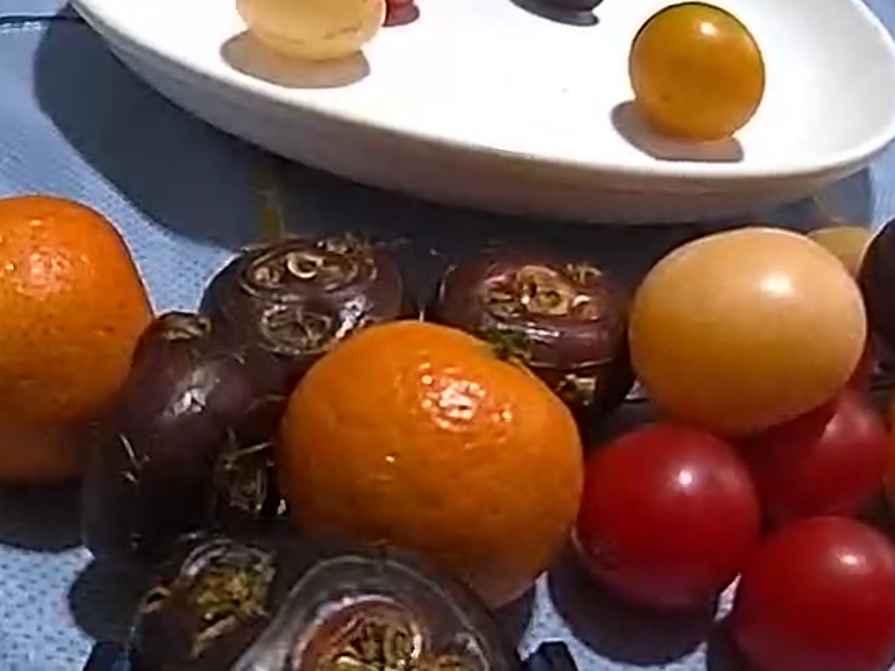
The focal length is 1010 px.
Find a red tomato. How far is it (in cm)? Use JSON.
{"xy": [672, 506], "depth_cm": 14.5}
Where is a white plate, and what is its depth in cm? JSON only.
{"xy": [500, 107], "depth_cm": 25.9}
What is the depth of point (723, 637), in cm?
15.6
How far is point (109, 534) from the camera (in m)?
0.137
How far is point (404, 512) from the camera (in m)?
0.130
